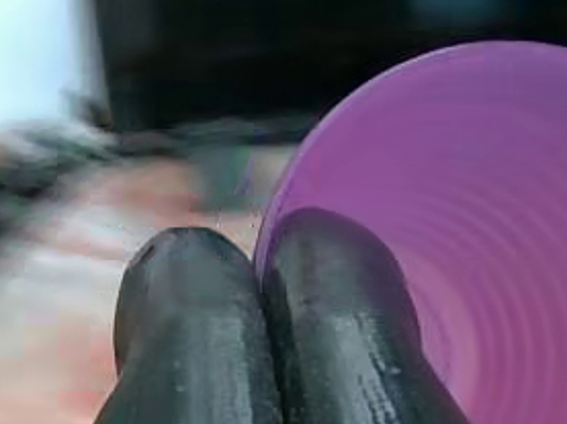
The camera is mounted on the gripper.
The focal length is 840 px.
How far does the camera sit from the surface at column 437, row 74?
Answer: About 11.8 cm from the camera.
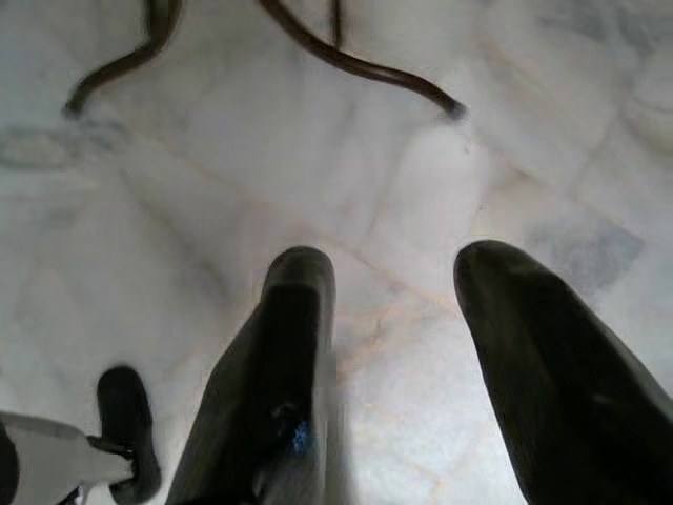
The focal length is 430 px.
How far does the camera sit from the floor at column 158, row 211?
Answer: About 65.7 cm from the camera.
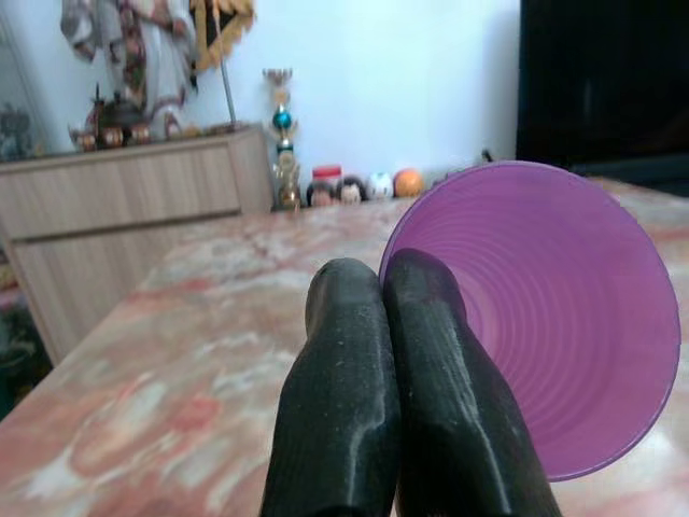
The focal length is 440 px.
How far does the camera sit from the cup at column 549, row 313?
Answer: About 13.7 cm from the camera.
